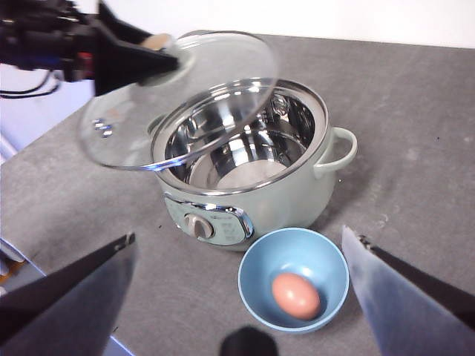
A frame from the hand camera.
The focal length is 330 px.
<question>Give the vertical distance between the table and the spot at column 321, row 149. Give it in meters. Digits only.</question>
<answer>0.125</answer>
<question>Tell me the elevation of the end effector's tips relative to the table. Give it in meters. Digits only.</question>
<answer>0.283</answer>
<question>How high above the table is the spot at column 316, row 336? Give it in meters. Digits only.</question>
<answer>0.000</answer>
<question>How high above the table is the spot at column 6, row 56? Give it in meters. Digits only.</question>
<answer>0.300</answer>
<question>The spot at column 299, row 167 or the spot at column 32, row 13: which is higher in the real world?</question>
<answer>spot at column 32, row 13</answer>
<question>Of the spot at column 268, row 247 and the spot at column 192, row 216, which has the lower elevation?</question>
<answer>spot at column 268, row 247</answer>
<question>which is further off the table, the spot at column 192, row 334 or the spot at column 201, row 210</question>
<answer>spot at column 201, row 210</answer>
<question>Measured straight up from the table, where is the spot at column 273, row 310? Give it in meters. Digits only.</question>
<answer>0.015</answer>
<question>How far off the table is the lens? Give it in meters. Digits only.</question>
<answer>0.395</answer>
